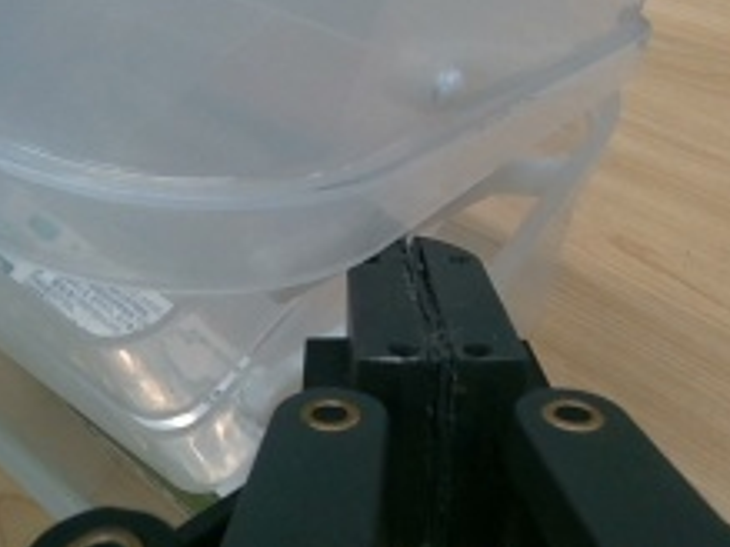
**Question:** What's the distance from my viewpoint to pixel <715, 371>?
[a] 0.26 m [b] 0.15 m
**Answer:** a

**Question:** Compare the depth of pixel <705, 321> and pixel <381, 425>; which is closer to the camera?
[a] pixel <381, 425> [b] pixel <705, 321>
**Answer:** a

**Question:** If I'm looking through this camera, how far away is pixel <448, 398>?
[a] 0.13 m [b] 0.05 m [c] 0.08 m [d] 0.03 m
**Answer:** c

**Question:** Of pixel <678, 85> and pixel <495, 525>, which one is farther from the camera?
[a] pixel <678, 85> [b] pixel <495, 525>
**Answer:** a

**Question:** Depth of pixel <661, 315> from the viewer?
[a] 0.80 m [b] 1.35 m [c] 0.47 m [d] 0.28 m
**Answer:** d

